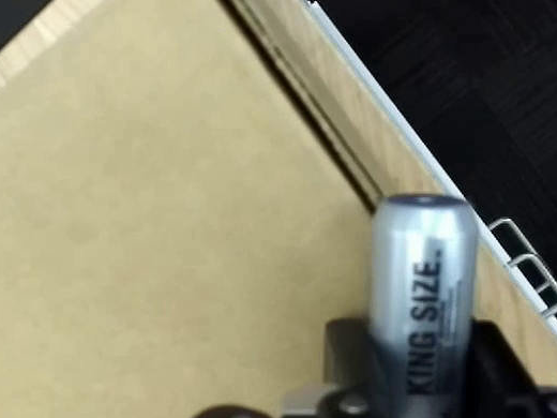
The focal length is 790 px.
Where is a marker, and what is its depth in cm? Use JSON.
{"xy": [424, 324], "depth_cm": 15.3}
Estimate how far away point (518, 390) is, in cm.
13.7
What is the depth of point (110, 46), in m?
0.16
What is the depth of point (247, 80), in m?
0.16
